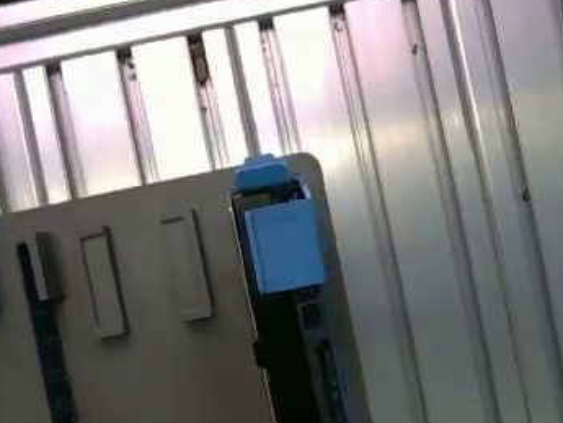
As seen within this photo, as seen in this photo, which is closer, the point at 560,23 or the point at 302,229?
the point at 302,229

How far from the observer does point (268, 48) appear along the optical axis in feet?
1.203

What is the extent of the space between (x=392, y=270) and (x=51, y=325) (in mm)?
186

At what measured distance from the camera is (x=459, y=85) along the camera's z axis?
1.188 feet

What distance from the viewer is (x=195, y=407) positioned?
34.5cm

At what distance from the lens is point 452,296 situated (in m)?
0.355

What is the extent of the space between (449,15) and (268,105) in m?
0.113

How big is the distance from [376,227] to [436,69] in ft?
0.308

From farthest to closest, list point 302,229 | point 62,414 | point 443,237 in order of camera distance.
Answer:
point 443,237 → point 62,414 → point 302,229

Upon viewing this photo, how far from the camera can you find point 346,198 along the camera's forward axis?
1.177 ft

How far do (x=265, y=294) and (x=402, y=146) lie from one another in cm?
18.7

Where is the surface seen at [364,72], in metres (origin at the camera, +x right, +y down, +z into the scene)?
(0.046, -0.076, 0.362)

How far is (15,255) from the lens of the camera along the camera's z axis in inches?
12.82

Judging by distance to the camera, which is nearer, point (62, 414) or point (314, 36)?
point (62, 414)

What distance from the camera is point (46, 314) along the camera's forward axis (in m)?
0.338

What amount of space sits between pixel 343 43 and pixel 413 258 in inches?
5.01

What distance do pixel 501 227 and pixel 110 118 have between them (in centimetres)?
22.5

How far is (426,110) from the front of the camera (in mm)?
364

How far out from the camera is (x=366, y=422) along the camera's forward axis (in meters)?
0.346

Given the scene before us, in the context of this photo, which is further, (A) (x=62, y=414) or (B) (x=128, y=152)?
(B) (x=128, y=152)

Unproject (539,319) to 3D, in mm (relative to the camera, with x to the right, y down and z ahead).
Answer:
(144, 60, 356)

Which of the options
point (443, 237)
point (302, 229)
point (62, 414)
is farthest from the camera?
point (443, 237)

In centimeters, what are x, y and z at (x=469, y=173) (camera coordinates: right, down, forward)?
(10.4, -2.1, 35.9)
